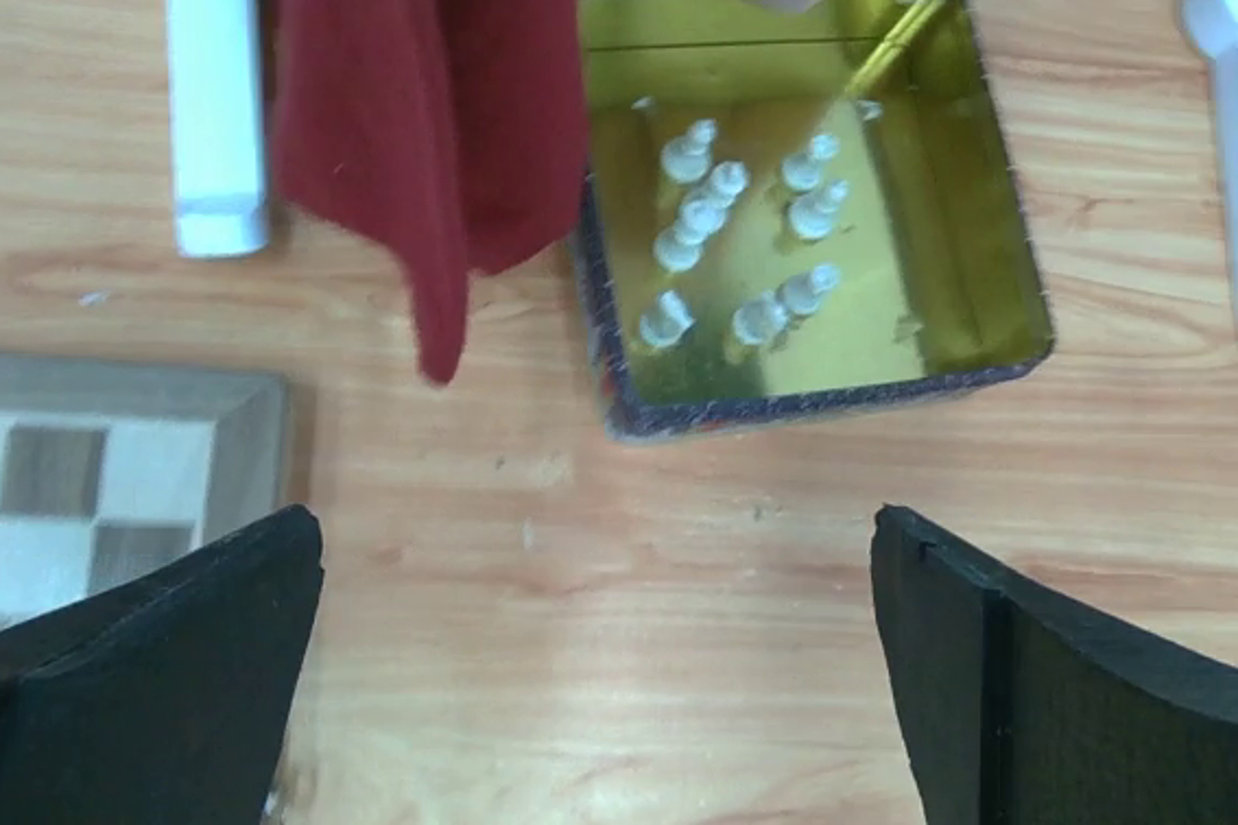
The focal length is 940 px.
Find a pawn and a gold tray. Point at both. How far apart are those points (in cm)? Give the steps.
Pawn: at (815, 206), depth ≈ 40.3 cm
Gold tray: at (854, 70), depth ≈ 42.3 cm
Offset across the image ≈ 6.9 cm
Depth offset = 42.3 - 40.3 = 2.0 cm
Total distance = sqrt(offset across the image^2 + depth offset^2) = sqrt(6.9^2 + 2.0^2) = 7.2 cm
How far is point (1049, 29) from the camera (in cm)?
45.4
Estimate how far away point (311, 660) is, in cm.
32.9
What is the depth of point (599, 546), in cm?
35.8
